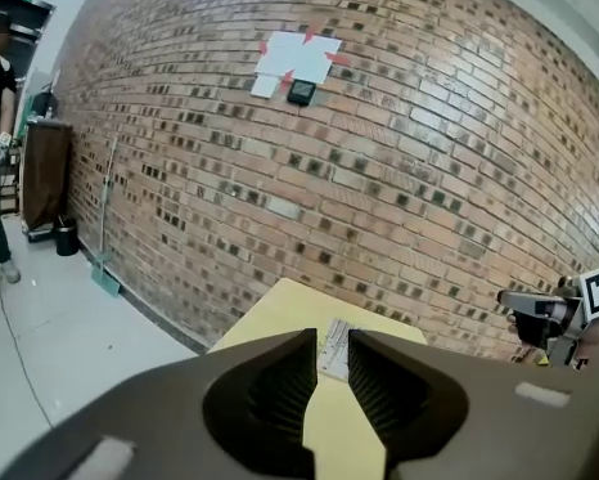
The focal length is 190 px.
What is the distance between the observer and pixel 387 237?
2.107ft

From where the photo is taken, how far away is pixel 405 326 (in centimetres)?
66.7

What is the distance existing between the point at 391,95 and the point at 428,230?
1.646 feet

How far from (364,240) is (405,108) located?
493 mm

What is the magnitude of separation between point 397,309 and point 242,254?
0.677 metres

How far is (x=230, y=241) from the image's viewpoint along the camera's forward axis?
2.658 ft

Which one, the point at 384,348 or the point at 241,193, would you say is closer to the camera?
the point at 384,348

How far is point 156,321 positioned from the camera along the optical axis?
1072mm

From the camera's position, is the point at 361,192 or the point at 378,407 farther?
the point at 361,192

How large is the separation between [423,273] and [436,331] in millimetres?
297

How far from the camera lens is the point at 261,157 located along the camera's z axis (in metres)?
0.701

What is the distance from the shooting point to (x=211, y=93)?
27.43 inches

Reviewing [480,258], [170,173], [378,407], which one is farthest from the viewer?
[170,173]

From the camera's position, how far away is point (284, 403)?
0.076m

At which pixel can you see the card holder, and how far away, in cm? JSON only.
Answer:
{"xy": [334, 354], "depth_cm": 38.3}

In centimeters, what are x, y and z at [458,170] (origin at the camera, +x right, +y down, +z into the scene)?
(54.8, -25.0, 52.3)

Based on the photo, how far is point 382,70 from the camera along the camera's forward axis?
0.516 metres

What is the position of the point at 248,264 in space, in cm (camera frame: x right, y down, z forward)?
(-21.4, 10.2, 81.1)
